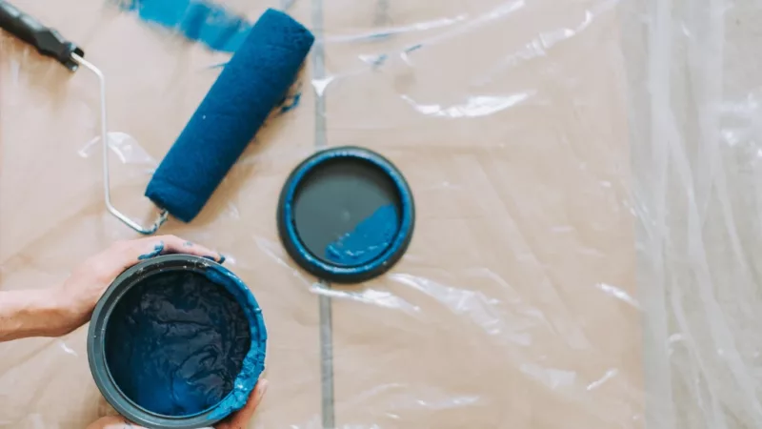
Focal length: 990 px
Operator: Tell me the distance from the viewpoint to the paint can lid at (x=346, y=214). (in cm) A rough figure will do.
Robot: 99
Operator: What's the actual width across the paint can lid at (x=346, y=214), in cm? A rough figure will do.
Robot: 13
